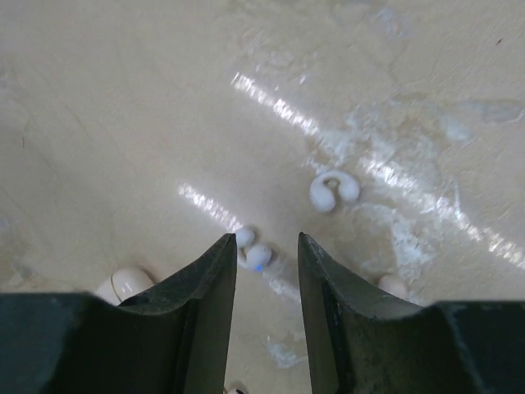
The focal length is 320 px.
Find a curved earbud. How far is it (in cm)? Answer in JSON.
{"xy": [321, 194], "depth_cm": 19.4}
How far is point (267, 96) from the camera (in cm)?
20.4
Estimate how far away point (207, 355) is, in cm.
7.9
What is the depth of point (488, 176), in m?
0.172
